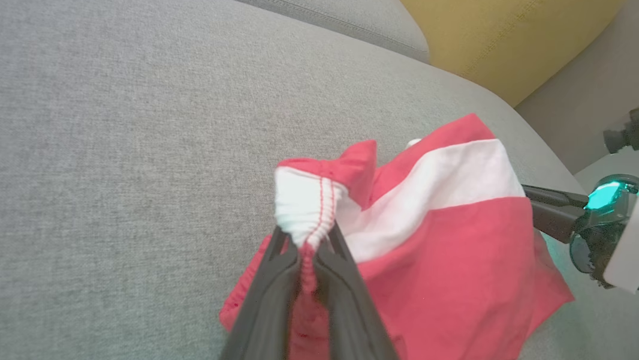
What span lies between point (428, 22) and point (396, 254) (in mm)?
799

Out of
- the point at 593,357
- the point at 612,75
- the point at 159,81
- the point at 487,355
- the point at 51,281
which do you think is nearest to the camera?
the point at 51,281

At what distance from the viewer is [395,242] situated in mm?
119

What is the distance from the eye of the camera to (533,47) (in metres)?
0.670

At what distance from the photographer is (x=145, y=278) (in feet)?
0.371

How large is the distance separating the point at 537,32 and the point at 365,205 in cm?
75.8

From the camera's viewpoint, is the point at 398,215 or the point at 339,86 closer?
the point at 398,215

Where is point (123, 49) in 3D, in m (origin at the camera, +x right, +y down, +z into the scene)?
(-0.123, -0.083, 0.179)

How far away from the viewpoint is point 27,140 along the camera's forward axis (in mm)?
121

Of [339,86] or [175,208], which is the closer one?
[175,208]

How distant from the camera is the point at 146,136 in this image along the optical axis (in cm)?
14.9

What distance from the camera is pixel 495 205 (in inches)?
6.08

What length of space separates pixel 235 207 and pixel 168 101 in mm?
78

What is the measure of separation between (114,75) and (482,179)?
21.3 centimetres

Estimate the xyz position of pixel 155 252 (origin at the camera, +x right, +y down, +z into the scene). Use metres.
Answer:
(-0.070, 0.031, 0.120)

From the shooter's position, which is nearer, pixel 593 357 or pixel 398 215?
pixel 398 215

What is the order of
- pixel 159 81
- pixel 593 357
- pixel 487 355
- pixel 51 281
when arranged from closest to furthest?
pixel 51 281
pixel 487 355
pixel 159 81
pixel 593 357

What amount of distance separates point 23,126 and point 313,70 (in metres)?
0.208

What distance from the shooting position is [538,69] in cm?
74.2

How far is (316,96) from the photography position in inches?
9.48

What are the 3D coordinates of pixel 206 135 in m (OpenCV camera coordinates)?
(-0.065, -0.026, 0.167)

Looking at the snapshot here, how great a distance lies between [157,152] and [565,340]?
0.330 meters

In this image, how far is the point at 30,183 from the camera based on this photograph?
112mm
